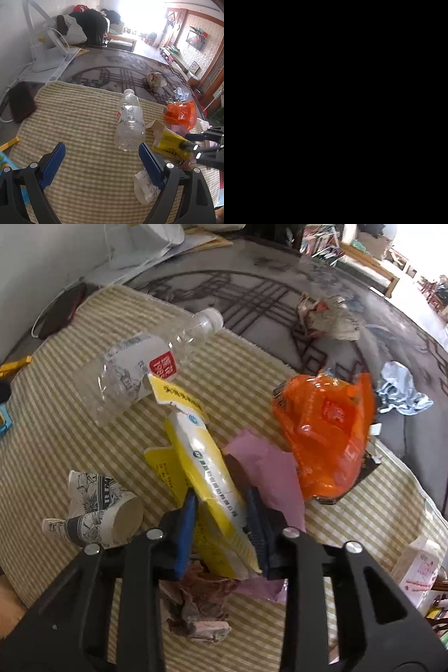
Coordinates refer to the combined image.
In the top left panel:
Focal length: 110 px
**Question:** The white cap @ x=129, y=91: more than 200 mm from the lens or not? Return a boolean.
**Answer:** True

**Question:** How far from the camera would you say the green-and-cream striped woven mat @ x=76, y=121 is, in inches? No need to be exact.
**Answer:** 9

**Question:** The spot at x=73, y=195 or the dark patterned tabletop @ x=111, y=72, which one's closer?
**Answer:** spot at x=73, y=195

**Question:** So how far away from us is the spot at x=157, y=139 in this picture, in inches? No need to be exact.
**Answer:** 9

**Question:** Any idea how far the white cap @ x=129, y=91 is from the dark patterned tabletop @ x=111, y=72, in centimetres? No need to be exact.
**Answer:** 15

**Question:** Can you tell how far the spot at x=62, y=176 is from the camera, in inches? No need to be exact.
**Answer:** 6

